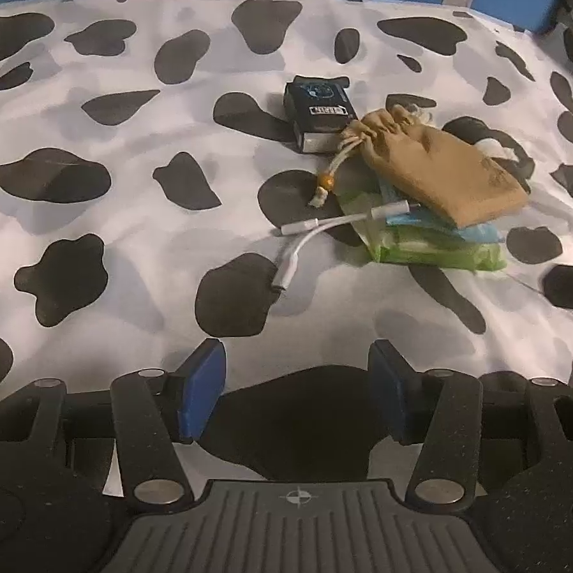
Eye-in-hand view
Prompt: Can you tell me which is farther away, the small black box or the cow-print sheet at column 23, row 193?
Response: small black box

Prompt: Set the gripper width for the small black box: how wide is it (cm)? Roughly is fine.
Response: 6

